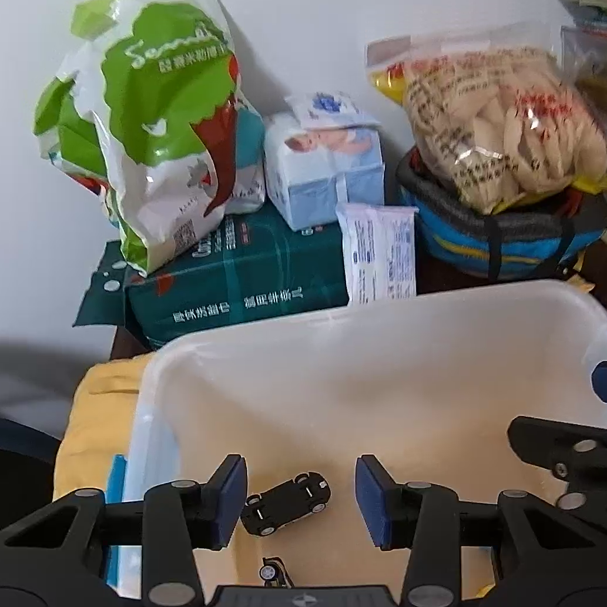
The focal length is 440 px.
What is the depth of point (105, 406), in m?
0.407
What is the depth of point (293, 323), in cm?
24.5
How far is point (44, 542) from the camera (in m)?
0.077
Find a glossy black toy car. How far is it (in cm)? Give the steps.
Position in the image: (286, 502)
Opposite edges: (277, 485), (293, 522)
Apparent size = sqrt((293 - 277)^2 + (522 - 485)^2) = 40 px
Real size ≈ 2.9 cm
Depth = focal length * real size / apparent size = 440 * 2.9 / 40 = 31.9 cm
